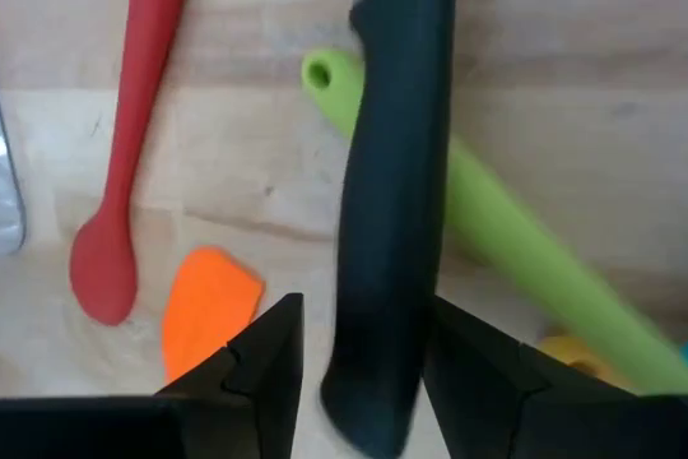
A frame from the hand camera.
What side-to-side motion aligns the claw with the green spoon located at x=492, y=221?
2.7 centimetres right
